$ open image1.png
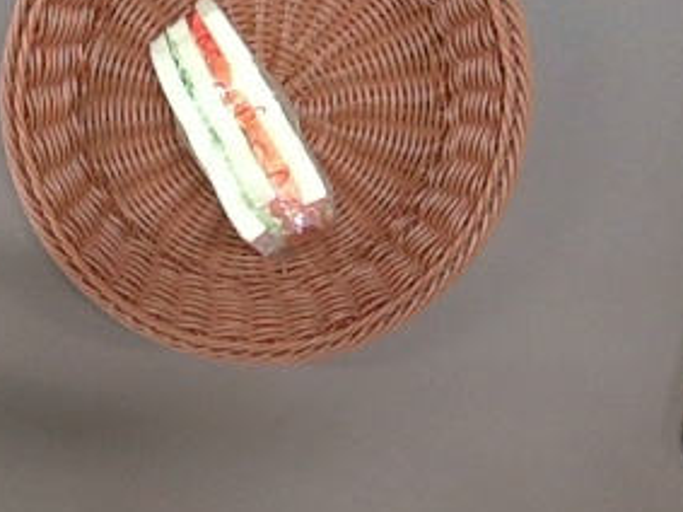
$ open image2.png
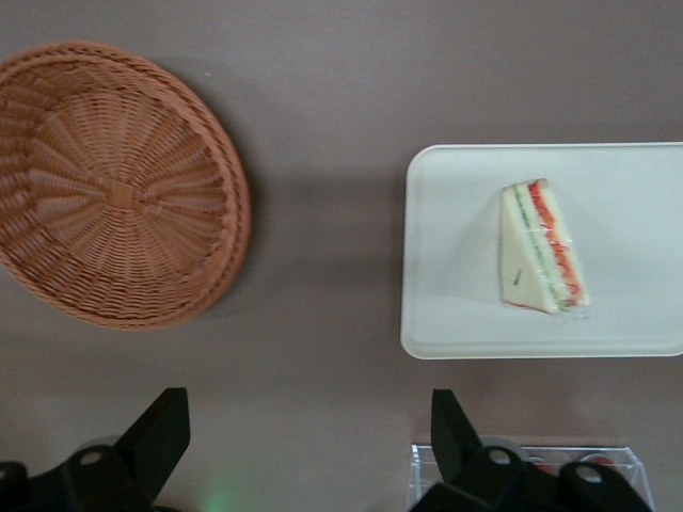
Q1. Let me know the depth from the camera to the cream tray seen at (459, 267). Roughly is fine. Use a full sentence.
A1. Along the camera's viewing axis, the cream tray seen at (459, 267) is 492 mm out.

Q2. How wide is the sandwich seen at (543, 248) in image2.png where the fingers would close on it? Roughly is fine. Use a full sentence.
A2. The sandwich seen at (543, 248) in image2.png is roughly 83 mm across.

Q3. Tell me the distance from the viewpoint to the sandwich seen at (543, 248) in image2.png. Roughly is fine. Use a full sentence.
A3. The sandwich seen at (543, 248) in image2.png sits 416 mm from the camera.

